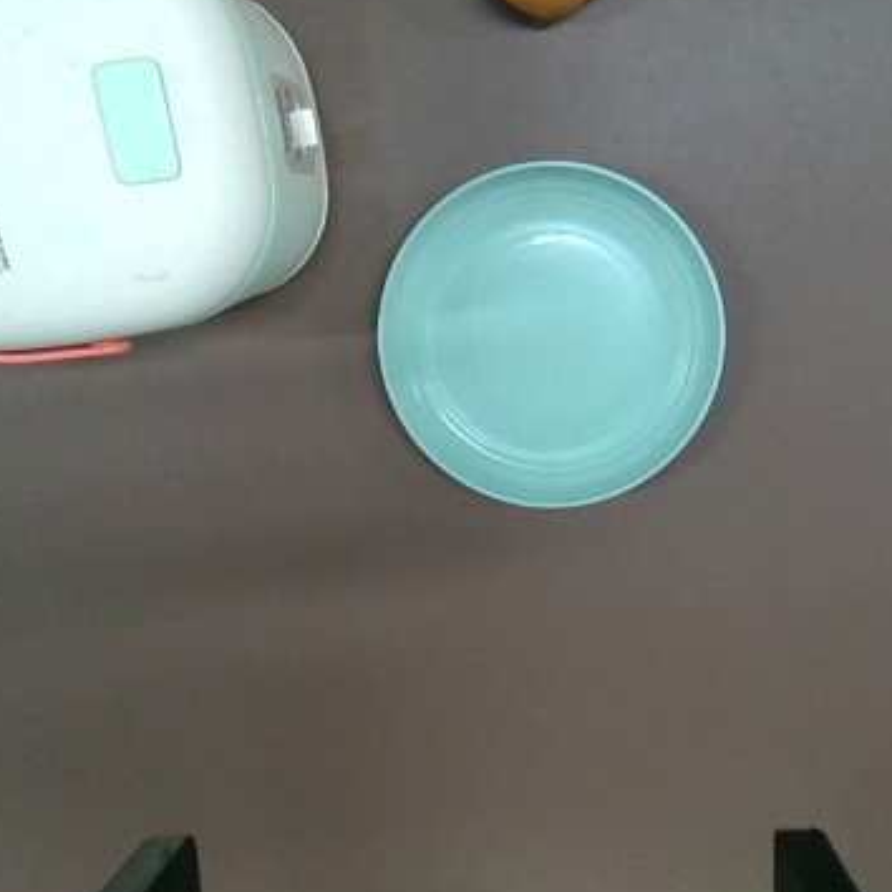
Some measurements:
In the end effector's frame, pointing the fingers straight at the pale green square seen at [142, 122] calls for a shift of 151 mm left and 165 mm up.
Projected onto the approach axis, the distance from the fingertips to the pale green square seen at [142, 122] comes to 237 mm.
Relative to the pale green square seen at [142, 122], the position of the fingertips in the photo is lower.
